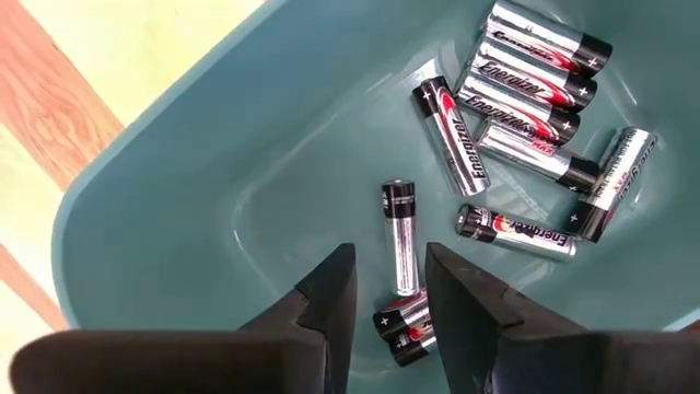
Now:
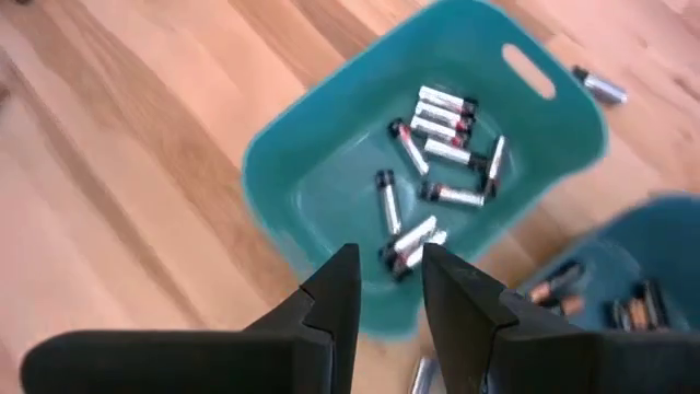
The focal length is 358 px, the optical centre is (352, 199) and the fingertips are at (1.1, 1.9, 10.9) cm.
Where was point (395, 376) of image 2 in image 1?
out of view
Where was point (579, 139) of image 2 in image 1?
out of view
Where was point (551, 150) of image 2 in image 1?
out of view
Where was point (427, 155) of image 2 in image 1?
[482, 155]
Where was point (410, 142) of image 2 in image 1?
[454, 129]
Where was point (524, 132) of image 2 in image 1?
[685, 117]
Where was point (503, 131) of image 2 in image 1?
[643, 110]
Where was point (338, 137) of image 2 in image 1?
[314, 114]
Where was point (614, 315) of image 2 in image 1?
out of view
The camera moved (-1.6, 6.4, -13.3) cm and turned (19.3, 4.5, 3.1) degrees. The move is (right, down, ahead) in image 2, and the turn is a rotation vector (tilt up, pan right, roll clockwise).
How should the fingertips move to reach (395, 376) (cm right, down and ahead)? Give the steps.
Match in image 1: out of view, so can't triangulate
Depth by eye ≈ 26.0 cm
Right of the camera = (x - centre x) * depth / focal length = (395 - 352) * 26.0 / 358 = 3.1 cm
Down from the camera = (y - centre y) * depth / focal length = (376 - 199) * 26.0 / 358 = 12.9 cm
From the fingertips = (right, down, depth) - fingertips = (3.1, 12.9, 26.0) - (1.1, 1.9, 10.9) = (2.0, 11.0, 15.1) cm
Would the fingertips close on that exact spot? no
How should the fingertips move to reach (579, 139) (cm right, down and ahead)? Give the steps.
Match in image 1: out of view, so can't triangulate
Depth by eye ≈ 22.7 cm
Right of the camera = (x - centre x) * depth / focal length = (579 - 352) * 22.7 / 358 = 14.4 cm
Down from the camera = (y - centre y) * depth / focal length = (139 - 199) * 22.7 / 358 = -3.8 cm
From the fingertips = (right, down, depth) - fingertips = (14.4, -3.8, 22.7) - (1.1, 1.9, 10.9) = (13.3, -5.7, 11.8) cm
Would the fingertips close on that exact spot? no
